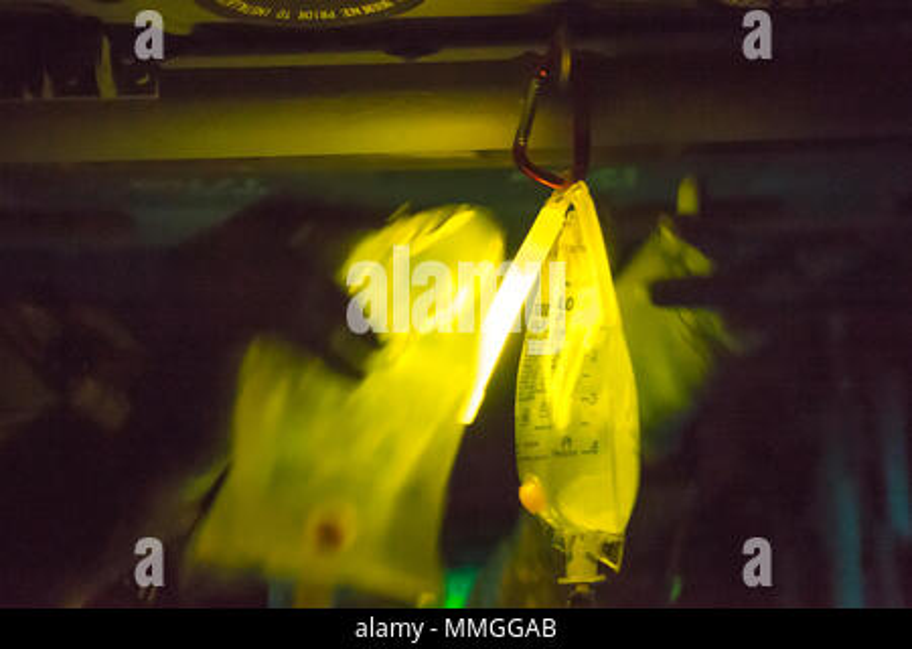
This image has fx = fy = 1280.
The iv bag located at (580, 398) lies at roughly 65 cm from the camera.
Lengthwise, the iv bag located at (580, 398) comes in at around 20 cm.
